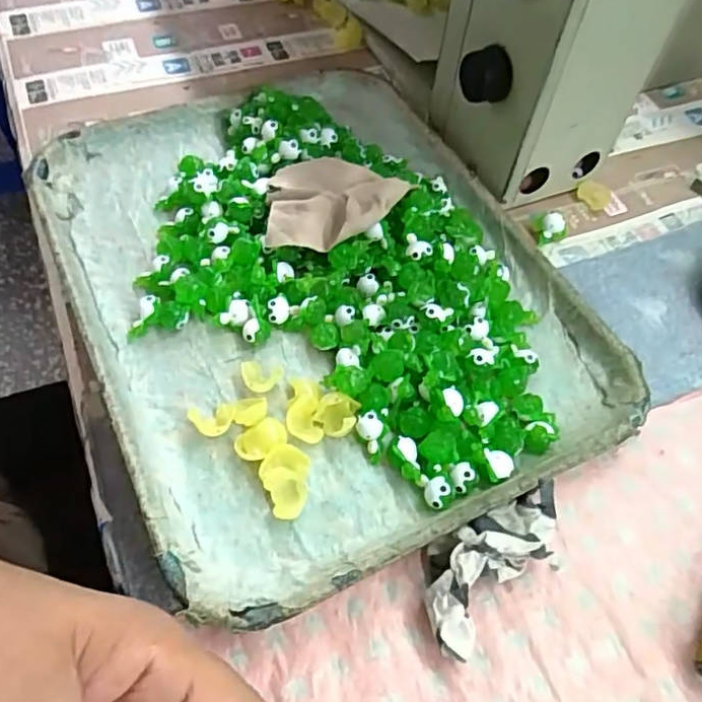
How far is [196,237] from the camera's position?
0.379 metres

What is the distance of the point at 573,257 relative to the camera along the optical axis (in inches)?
16.07

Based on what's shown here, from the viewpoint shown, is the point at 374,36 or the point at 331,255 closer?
the point at 331,255

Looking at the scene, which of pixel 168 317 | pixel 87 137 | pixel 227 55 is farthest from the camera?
pixel 227 55

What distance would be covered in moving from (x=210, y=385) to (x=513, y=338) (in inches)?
6.76

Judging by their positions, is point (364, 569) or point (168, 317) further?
point (168, 317)

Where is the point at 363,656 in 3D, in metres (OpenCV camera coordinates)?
(0.005, 0.132, 0.266)

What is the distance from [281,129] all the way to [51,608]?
0.322m

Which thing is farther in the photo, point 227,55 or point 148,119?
point 227,55

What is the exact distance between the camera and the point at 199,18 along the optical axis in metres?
0.559

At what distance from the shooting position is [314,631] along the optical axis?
271 millimetres

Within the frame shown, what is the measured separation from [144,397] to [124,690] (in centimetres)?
16.2

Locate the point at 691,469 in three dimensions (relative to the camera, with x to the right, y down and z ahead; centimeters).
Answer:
(18.1, 6.3, 32.6)

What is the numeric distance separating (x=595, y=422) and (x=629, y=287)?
11.4 centimetres

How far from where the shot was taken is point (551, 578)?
0.941 ft

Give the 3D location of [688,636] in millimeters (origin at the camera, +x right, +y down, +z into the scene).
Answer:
(152, 128, 276)

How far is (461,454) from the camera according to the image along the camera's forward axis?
0.303 metres

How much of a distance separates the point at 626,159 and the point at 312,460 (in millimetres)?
343

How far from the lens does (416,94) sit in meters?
0.485

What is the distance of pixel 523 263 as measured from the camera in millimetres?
381

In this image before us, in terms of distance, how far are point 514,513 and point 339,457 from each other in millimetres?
90

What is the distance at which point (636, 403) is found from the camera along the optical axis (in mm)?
321

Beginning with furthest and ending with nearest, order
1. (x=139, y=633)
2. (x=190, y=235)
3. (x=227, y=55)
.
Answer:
(x=227, y=55), (x=190, y=235), (x=139, y=633)
